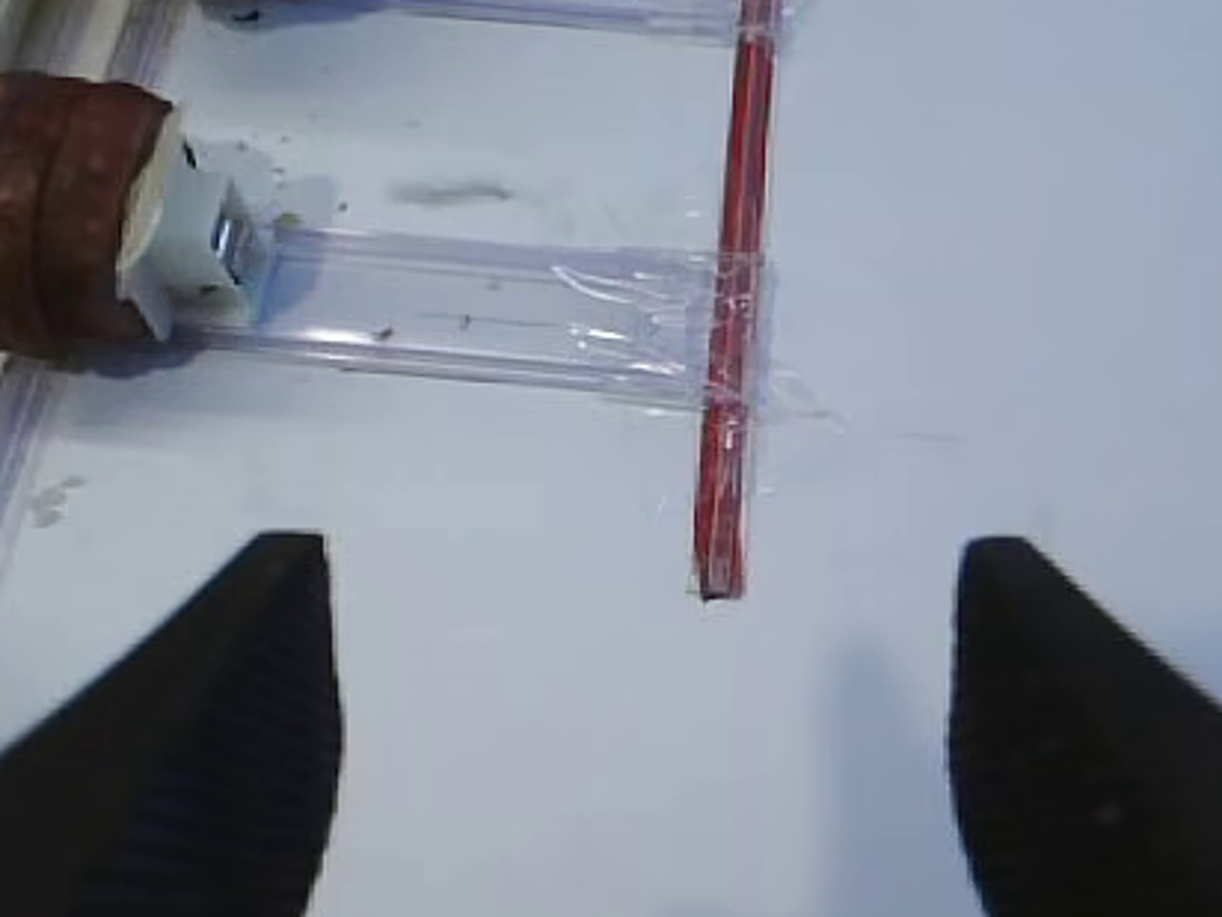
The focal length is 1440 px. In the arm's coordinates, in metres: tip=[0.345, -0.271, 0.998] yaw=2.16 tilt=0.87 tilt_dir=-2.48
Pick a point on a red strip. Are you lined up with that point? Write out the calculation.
Red strip: at (745, 173)
Going straight down, the gripper lands at: (712, 869)
Error right in the picture ≈ 0.012 m
Error up in the picture ≈ 0.168 m
Picture right, in the arm's axes = (cos(yaw), sin(yaw)) = (cos(2.16), sin(2.16)) = (-0.556, 0.831)
Picture up, in the arm's axes = (-sin(yaw), cos(yaw)) = (-0.831, -0.556)
Move = error right × picture right + error up × picture up = 0.012 × (-0.556, 0.831) + 0.168 × (-0.831, -0.556) = (-0.146, -0.083) m
Goal = tip + move = (0.345, -0.271) + (-0.146, -0.083) = (0.199, -0.354) m
Distance to move = √((-0.146)² + (-0.083)²) = 0.168 m
Lined up (within 0.02 m)? 0.168 ≥ 0.02, so no
